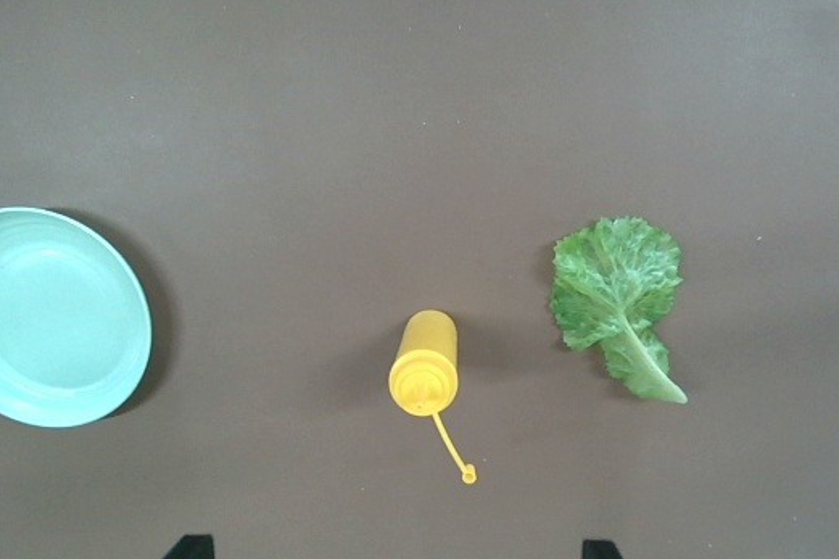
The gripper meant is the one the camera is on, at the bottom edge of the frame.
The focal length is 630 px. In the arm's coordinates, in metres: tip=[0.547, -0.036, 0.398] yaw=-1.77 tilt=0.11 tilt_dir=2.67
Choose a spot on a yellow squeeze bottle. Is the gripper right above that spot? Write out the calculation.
Yellow squeeze bottle: pixel (425, 379)
Spot straight below the gripper: (441, 293)
Error right in the image ≈ -0.008 m
Error up in the image ≈ -0.032 m
Image right, in the arm's axes = (cos(yaw), sin(yaw)) = (cos(-1.77), sin(-1.77)) = (-0.198, -0.980)
Image up, in the arm's axes = (-sin(yaw), cos(yaw)) = (0.980, -0.198)
Move = error right * image right + error up * image up = -0.008 * (-0.198, -0.980) + (-0.032) * (0.980, -0.198) = (-0.030, 0.014) m
New position = tip + move = (0.547, -0.036) + (-0.030, 0.014) = (0.517, -0.022) m
Length of the move = sqrt((-0.030)^2 + 0.014^2) = 0.033 m
Lined up (within 0.02 m)? 0.033 >= 0.02, so no
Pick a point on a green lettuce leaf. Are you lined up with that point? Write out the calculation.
Green lettuce leaf: pixel (619, 276)
Spot straight below the gripper: (441, 293)
Error right in the image ≈ 0.151 m
Error up in the image ≈ 0.016 m
Image right, in the arm's axes = (cos(yaw), sin(yaw)) = (cos(-1.77), sin(-1.77)) = (-0.198, -0.980)
Image up, in the arm's axes = (-sin(yaw), cos(yaw)) = (0.980, -0.198)
Move = error right * image right + error up * image up = 0.151 * (-0.198, -0.980) + 0.016 * (0.980, -0.198) = (-0.014, -0.151) m
New position = tip + move = (0.547, -0.036) + (-0.014, -0.151) = (0.533, -0.187) m
Length of the move = sqrt((-0.014)^2 + (-0.151)^2) = 0.152 m
Lined up (within 0.02 m)? 0.152 >= 0.02, so no
